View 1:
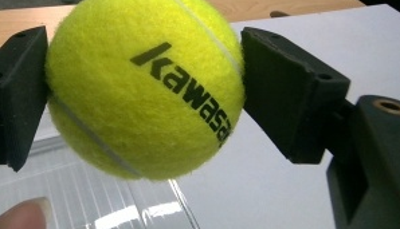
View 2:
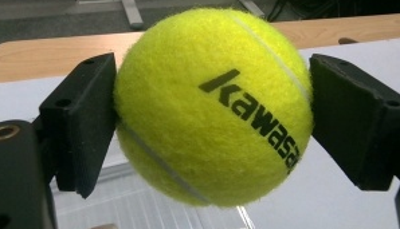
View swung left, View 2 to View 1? No.
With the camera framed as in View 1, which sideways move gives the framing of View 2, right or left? Left.
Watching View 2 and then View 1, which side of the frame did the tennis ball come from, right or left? Right.
